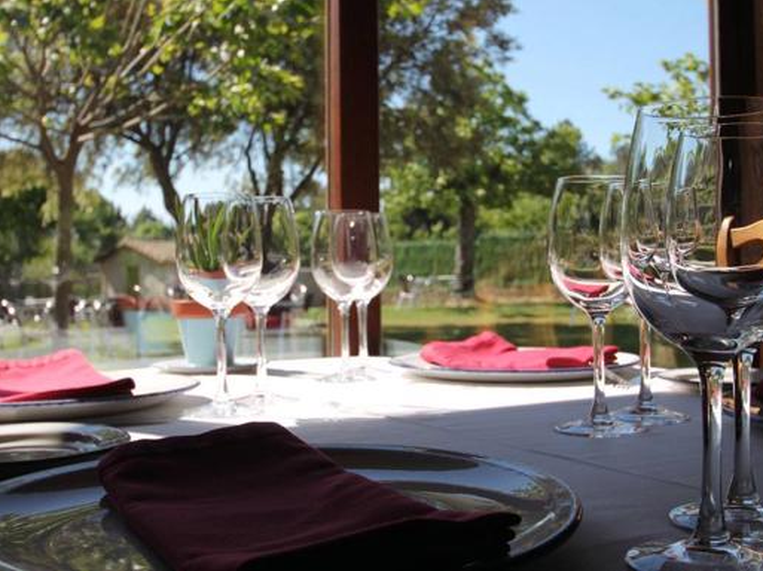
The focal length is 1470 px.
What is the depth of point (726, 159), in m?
0.933
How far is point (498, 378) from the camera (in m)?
1.509
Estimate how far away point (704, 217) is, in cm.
93.8
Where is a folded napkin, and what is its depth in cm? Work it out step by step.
Position in the image: (506, 354)
Opposite edges: (420, 353), (615, 359)
Size in pixels = √((615 - 420)² + (359 - 353)²) = 195 px
Actual size ≈ 21.1 cm
Distance from the camera = focal length · actual size / size in pixels = 1470 · 21.1 / 195 = 159.1 cm
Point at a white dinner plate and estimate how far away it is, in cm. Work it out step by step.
Position in the image: (506, 375)
Opposite edges: (393, 363), (637, 363)
Size in pixels = 637 - 393 = 244 px
Actual size ≈ 26.0 cm
Distance from the camera = focal length · actual size / size in pixels = 1470 · 26.0 / 244 = 156.6 cm
